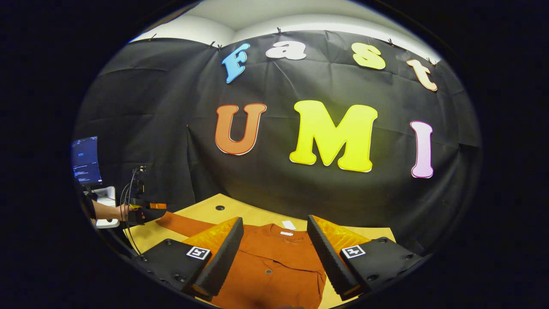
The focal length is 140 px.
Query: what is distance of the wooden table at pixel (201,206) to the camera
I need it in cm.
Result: Approximately 67.7 centimetres.
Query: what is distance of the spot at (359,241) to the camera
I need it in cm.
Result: Approximately 7.6 centimetres.
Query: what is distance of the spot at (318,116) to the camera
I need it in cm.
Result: Approximately 59.2 centimetres.
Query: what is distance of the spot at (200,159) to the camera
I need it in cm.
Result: Approximately 85.5 centimetres.
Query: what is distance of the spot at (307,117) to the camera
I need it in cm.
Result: Approximately 61.1 centimetres.
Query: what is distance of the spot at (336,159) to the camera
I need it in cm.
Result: Approximately 57.8 centimetres.
